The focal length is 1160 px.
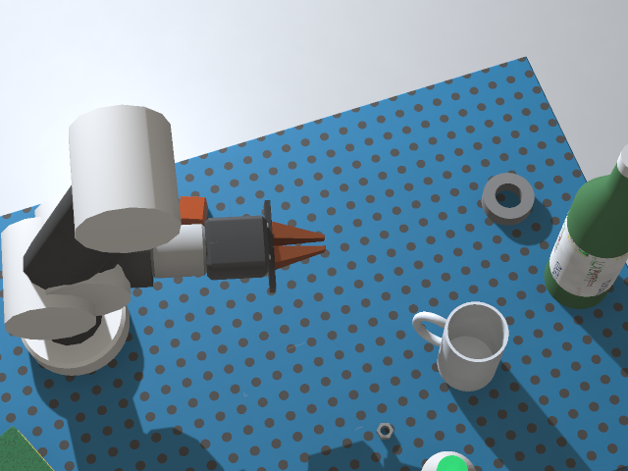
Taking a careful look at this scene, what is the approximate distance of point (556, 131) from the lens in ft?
4.65

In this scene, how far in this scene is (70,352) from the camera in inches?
50.47

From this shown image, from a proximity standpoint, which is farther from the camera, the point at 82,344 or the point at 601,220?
the point at 82,344

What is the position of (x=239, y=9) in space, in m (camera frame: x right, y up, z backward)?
(-0.156, 0.477, -2.452)

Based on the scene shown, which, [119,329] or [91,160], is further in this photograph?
[119,329]

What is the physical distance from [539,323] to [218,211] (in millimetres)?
397

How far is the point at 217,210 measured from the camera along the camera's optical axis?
1.39 meters

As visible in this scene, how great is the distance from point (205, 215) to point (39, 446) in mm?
322

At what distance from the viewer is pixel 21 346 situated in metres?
1.32

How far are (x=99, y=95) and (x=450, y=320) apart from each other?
1.34 metres

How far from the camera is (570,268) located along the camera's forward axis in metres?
1.24

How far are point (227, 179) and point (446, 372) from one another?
35.8cm

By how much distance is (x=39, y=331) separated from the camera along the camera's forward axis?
3.911 feet

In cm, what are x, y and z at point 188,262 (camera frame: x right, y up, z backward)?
(-12.7, -2.7, -118.0)

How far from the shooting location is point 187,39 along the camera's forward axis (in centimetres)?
242.5

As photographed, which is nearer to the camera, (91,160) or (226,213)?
(91,160)

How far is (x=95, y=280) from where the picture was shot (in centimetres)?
113.7
